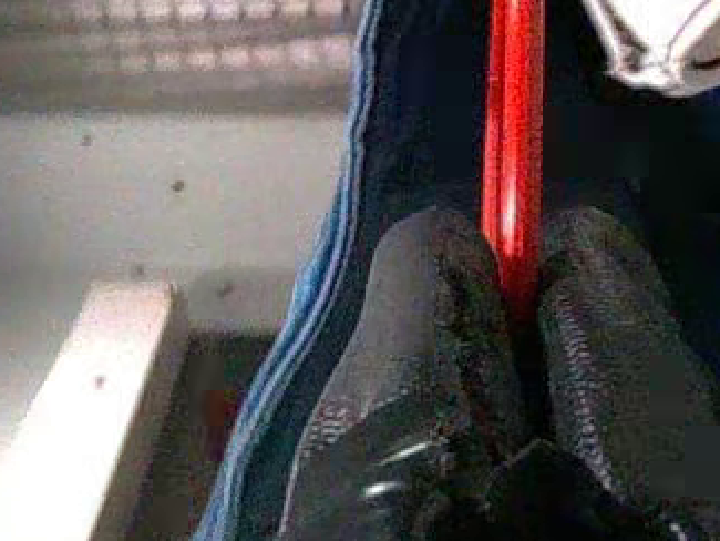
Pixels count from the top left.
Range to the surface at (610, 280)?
3 inches.
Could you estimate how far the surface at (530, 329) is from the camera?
3 inches.
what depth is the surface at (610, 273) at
3 inches.
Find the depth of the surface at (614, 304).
3 inches.
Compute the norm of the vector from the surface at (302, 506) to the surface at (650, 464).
1 inch.
